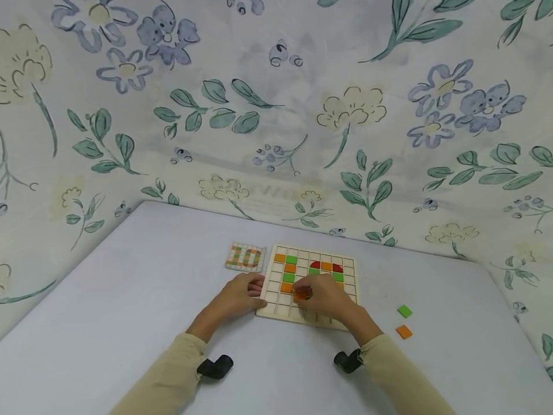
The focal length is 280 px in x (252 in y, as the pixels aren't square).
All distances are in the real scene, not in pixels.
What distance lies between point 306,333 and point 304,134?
44.5cm

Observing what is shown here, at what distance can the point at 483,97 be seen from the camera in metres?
0.489

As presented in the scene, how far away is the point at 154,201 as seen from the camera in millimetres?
800

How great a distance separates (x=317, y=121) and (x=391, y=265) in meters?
0.453

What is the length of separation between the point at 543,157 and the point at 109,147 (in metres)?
0.891

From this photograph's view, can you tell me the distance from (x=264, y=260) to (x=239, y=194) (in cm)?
19.9

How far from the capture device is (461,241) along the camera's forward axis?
71.5 cm

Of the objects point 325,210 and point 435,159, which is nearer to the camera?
point 435,159

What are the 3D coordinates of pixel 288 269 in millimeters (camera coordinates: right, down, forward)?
(30, 162, 663)

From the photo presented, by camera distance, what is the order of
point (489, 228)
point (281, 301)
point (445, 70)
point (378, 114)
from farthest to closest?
point (489, 228) → point (281, 301) → point (378, 114) → point (445, 70)

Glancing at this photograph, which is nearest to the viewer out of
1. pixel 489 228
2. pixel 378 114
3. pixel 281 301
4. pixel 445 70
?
pixel 445 70

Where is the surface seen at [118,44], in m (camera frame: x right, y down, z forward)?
(-0.264, -0.303, 0.493)

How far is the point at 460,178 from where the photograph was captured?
1.985 ft

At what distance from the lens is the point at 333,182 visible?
658 mm

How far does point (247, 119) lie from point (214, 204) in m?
0.293

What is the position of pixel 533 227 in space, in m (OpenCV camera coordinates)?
(0.593, 0.052, 0.593)

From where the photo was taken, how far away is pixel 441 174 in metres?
0.603

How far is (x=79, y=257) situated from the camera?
0.605 meters

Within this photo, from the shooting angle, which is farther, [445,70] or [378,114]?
[378,114]

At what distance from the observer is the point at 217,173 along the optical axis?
0.703 metres

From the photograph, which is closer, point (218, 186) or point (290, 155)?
point (290, 155)

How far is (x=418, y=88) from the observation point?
47.9 centimetres

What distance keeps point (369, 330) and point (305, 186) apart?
0.377 metres
